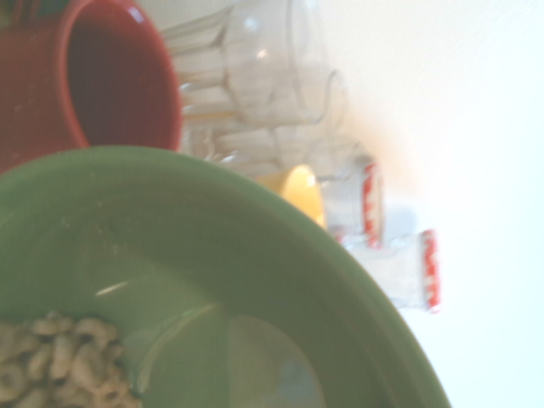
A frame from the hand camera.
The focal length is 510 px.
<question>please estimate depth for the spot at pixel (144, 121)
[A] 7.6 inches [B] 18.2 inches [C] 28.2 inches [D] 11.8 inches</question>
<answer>[D] 11.8 inches</answer>
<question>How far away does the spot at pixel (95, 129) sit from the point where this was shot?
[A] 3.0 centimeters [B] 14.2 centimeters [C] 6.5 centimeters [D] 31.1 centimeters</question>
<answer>[D] 31.1 centimeters</answer>
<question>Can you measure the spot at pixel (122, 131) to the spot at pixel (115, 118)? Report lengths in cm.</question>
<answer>0.9 centimeters</answer>
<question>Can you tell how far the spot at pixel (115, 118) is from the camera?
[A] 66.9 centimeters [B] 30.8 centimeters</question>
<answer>[B] 30.8 centimeters</answer>
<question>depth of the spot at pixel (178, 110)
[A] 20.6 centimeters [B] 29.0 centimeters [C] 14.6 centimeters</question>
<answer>[B] 29.0 centimeters</answer>
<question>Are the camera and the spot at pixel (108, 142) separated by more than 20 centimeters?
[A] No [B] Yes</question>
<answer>[B] Yes</answer>
